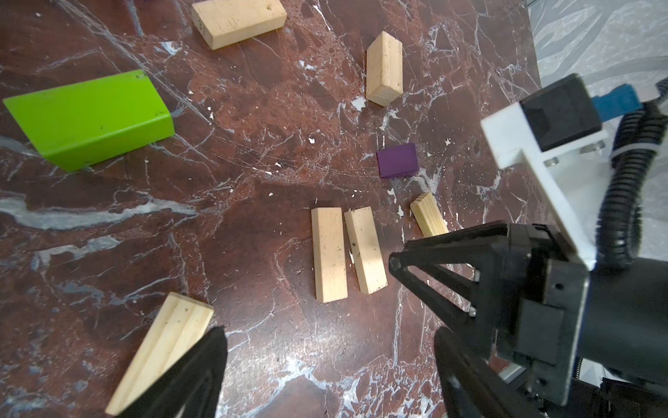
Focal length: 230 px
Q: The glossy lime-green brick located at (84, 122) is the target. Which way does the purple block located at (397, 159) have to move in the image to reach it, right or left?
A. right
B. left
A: B. left
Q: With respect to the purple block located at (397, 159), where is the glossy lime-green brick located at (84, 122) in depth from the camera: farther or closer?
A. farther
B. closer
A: B. closer
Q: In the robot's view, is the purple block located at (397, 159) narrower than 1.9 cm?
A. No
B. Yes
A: A. No
